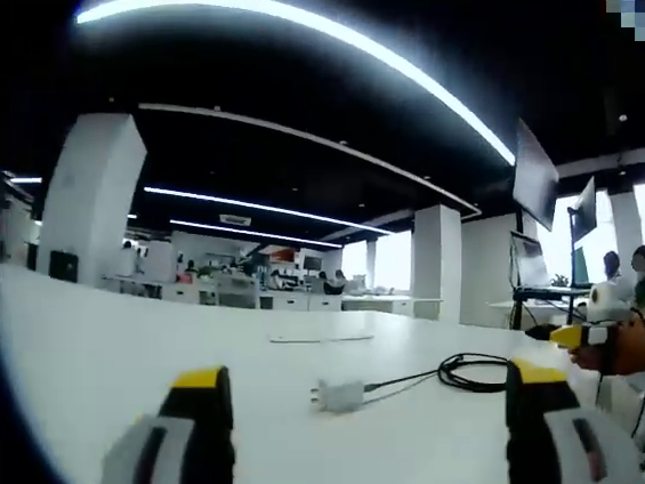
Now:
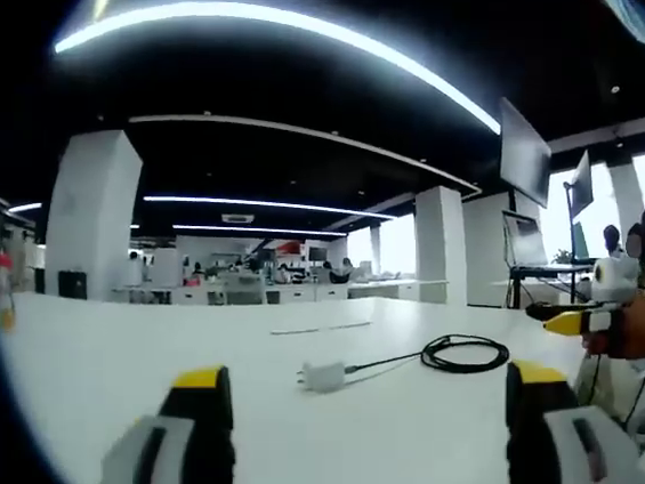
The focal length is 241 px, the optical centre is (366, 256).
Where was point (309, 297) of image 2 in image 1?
[303, 305]
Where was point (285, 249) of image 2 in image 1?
[280, 255]
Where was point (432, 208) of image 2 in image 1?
[430, 226]
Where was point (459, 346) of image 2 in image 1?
[474, 365]
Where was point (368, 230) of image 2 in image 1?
[364, 243]
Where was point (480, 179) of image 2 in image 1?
[480, 201]
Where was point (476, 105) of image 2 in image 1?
[484, 125]
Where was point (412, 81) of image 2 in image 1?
[424, 96]
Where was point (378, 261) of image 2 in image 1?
[372, 276]
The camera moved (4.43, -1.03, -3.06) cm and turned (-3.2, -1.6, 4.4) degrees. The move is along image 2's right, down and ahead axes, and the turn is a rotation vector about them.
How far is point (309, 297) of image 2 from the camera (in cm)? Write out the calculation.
Same point in image 1: (303, 305)
Lens distortion: small
Corrected for the turn = (303, 305) rotated by (3.2, 1.6, -4.4) degrees = (314, 295)
Disparity in x = 314 - 309 = 5 px, too small to triangulate
Estimated depth ≈ 263.3 cm
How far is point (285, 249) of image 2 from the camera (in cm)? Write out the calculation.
Same point in image 1: (280, 255)
Lens distortion: small
Corrected for the turn = (280, 255) rotated by (3.2, 1.6, -4.4) degrees = (287, 248)
Disparity in x = 287 - 285 = 2 px, too small to triangulate
Estimated depth ≈ 613.3 cm
